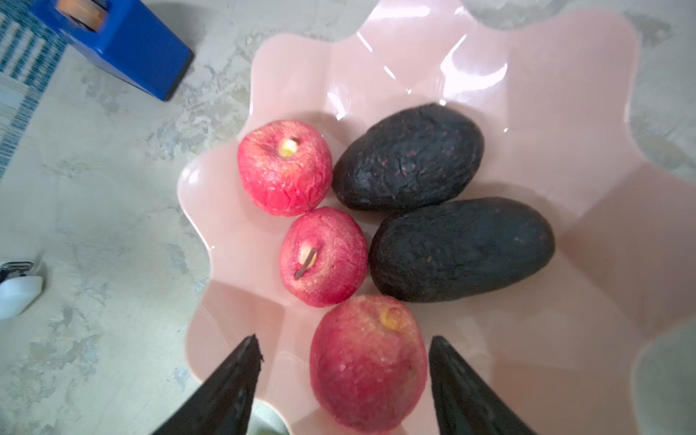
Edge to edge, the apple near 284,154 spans 52 mm.
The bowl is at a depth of 118 mm.
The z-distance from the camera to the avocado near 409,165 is 129 mm.
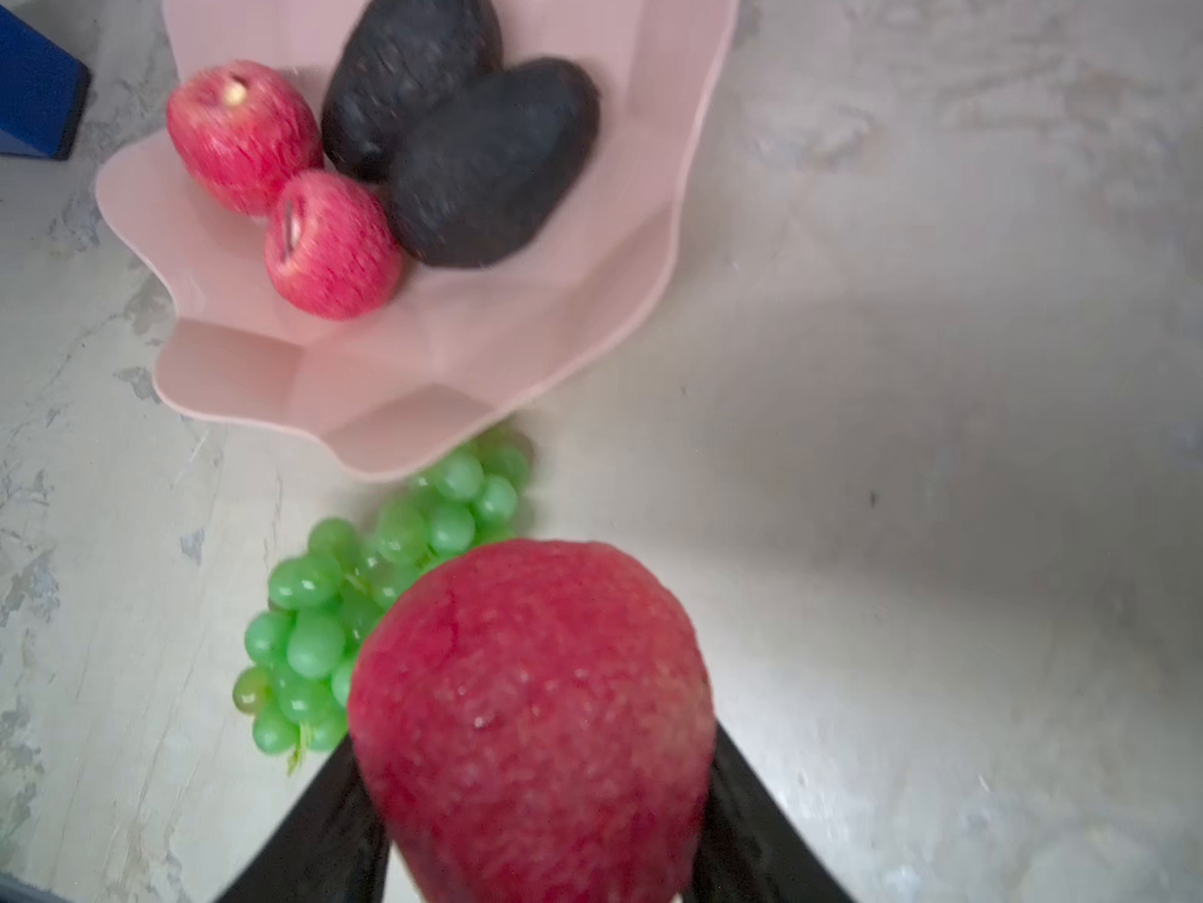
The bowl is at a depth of 217 mm.
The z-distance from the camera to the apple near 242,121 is 201 mm.
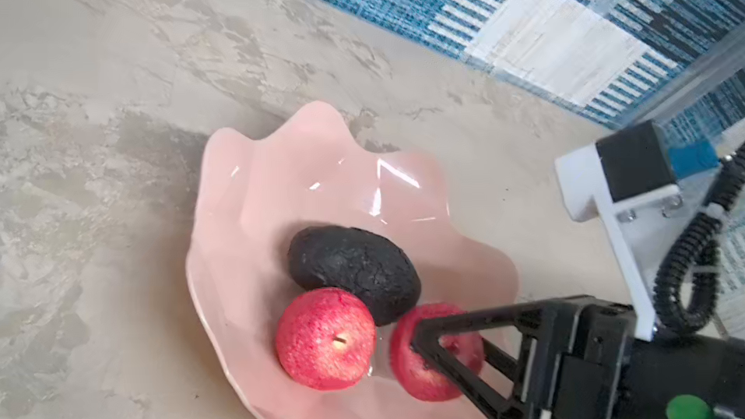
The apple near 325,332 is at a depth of 288 mm.
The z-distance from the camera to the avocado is 323 mm.
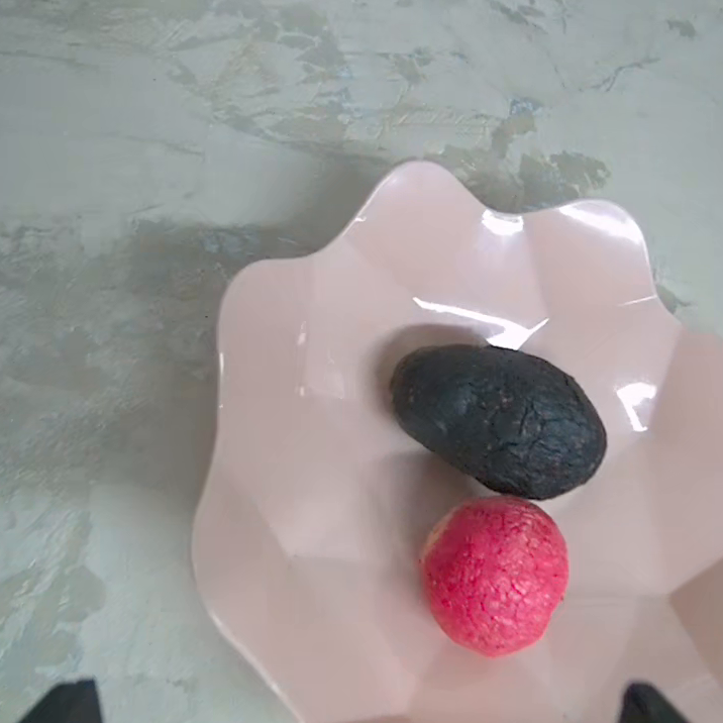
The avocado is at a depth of 269 mm.
